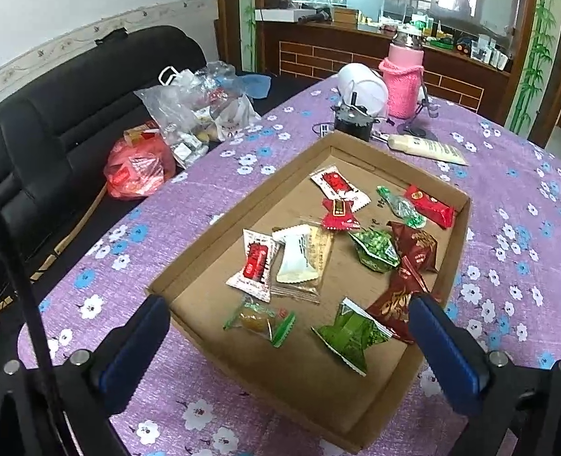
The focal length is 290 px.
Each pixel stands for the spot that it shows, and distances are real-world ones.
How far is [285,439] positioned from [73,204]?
37.19 inches

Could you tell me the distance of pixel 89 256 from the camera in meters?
0.263

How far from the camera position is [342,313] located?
21.9cm

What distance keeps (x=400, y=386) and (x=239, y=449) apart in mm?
121

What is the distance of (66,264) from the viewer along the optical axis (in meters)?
0.637

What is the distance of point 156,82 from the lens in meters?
1.007

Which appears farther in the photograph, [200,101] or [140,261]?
[200,101]

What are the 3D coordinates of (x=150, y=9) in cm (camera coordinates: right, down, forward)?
(-67.1, -109.1, 100.1)

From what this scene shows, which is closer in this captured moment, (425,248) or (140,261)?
(425,248)

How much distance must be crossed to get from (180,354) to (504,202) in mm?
461

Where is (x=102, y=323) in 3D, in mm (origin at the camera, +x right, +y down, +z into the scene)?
(-161, 87, 210)

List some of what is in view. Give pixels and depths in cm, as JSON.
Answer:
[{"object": "white tube", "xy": [425, 148], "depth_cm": 38.8}, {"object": "cardboard tray", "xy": [244, 208], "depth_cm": 27.8}, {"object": "white packet", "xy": [298, 254], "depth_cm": 23.3}, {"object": "pink bottle", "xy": [402, 85], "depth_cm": 43.9}, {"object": "green packet", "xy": [348, 335], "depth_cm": 18.3}, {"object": "small black pot", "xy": [351, 123], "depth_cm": 36.2}]

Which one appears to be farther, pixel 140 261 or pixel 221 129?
pixel 221 129

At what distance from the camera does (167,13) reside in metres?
1.103

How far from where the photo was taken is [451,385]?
0.216ft

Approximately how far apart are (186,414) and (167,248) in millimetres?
161

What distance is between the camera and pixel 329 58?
3.571ft

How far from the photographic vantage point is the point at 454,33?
92.2 cm
